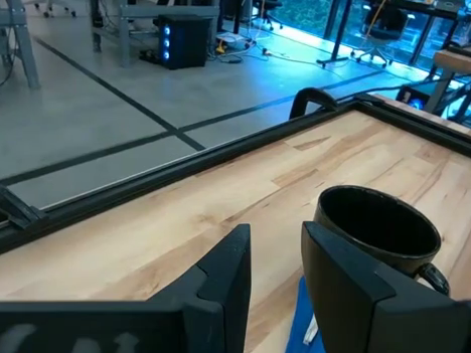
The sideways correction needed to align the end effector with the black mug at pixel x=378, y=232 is 0.132 m right.
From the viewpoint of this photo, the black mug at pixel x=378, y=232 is 0.348 m away.
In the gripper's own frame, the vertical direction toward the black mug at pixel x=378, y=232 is down.
